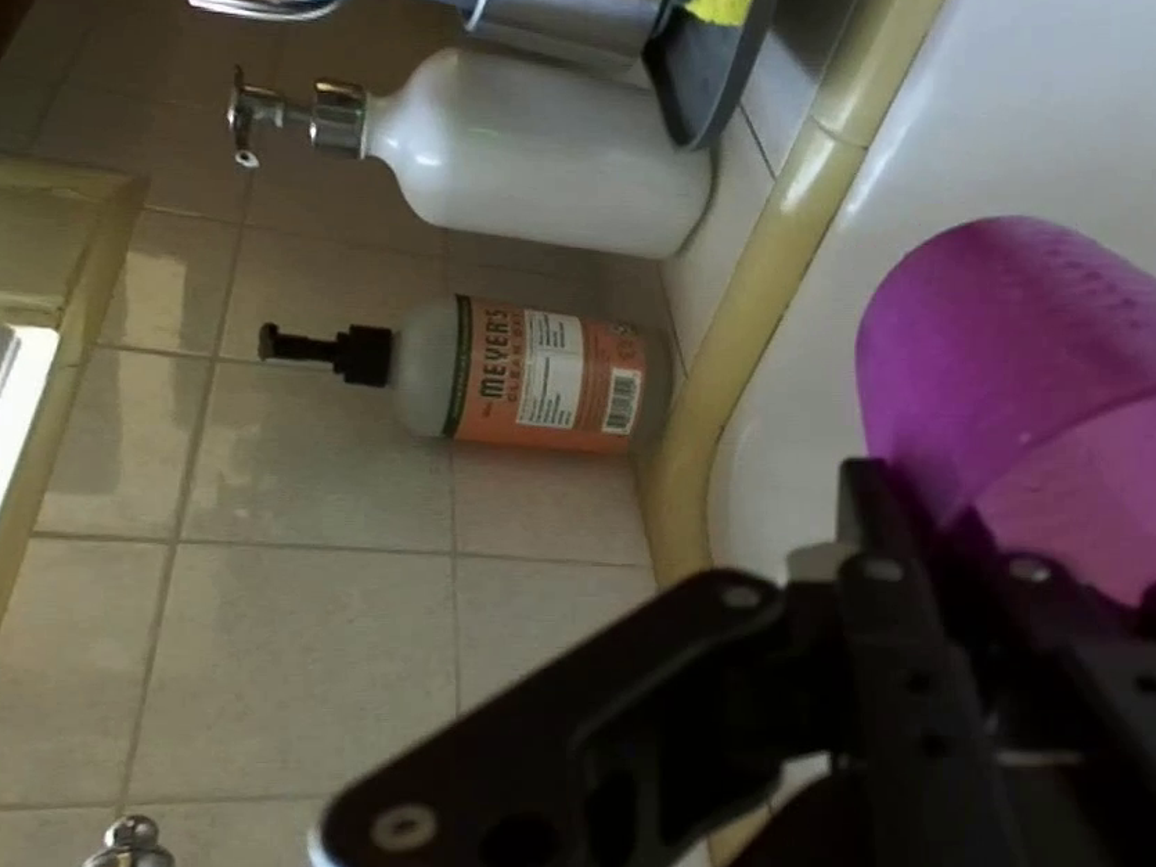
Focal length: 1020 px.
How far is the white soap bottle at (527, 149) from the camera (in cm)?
42.6
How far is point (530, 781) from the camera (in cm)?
9.0
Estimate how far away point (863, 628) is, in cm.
10.9
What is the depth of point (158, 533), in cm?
41.9
